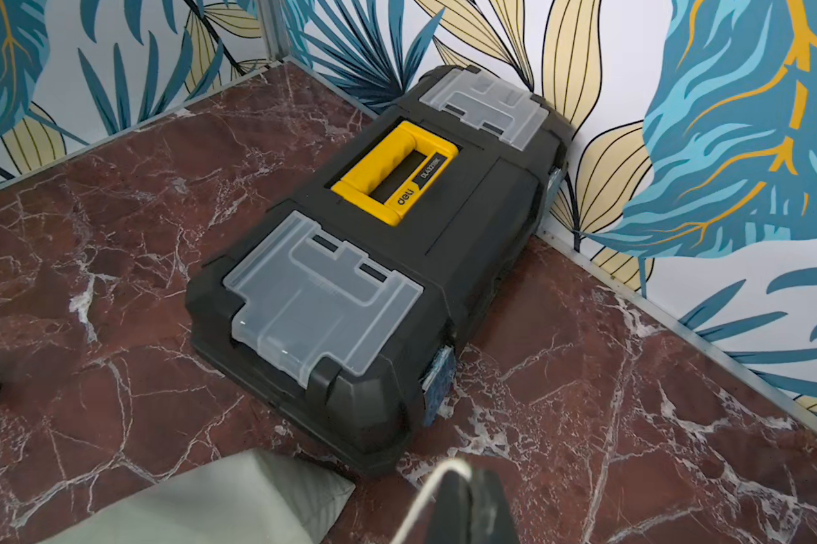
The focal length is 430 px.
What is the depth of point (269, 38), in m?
0.823
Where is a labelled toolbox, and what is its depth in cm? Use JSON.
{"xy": [338, 308], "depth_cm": 32.5}
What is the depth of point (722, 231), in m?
0.502
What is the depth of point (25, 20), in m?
0.551
